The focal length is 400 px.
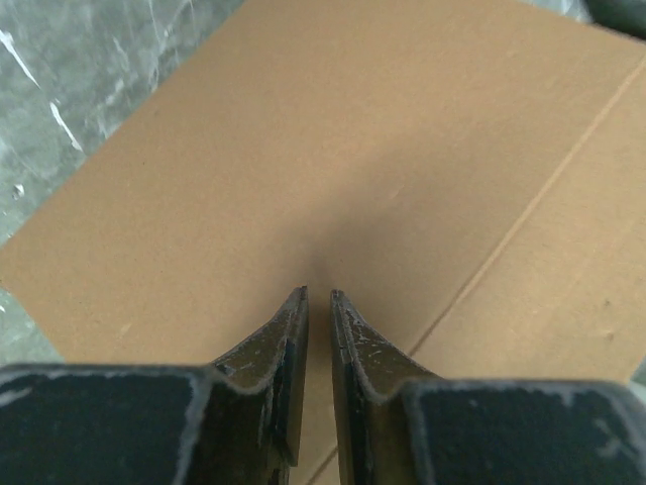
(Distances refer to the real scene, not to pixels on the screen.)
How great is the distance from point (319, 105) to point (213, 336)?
0.106m

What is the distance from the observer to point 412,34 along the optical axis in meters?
0.176

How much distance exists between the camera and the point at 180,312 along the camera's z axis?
152 millimetres

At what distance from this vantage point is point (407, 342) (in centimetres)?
13.4

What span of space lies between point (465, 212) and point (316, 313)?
0.066 m

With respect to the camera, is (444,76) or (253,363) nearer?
(253,363)

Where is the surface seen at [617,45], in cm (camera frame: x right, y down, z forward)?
(11.5, -7.8, 15.3)

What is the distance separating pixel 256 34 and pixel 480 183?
0.426ft

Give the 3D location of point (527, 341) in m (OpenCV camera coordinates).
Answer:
(0.068, 0.031, 0.129)

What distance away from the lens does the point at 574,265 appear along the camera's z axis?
0.134m

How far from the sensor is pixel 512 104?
0.155 meters

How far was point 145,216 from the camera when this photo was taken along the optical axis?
0.169 metres

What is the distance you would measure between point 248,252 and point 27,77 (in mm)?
189

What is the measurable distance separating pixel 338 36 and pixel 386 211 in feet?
0.300

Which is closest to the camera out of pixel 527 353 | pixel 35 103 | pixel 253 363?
pixel 253 363

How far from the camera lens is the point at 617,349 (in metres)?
0.125

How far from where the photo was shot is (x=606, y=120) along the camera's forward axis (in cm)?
14.5

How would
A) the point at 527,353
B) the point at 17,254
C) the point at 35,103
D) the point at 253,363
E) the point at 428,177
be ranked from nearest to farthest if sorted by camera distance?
1. the point at 253,363
2. the point at 527,353
3. the point at 428,177
4. the point at 17,254
5. the point at 35,103

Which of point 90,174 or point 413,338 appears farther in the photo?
point 90,174

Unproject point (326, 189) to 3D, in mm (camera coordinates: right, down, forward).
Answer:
(2, -22, 159)

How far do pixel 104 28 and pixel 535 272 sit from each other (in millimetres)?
269

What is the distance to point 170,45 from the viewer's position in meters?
0.252

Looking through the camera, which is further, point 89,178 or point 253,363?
point 89,178
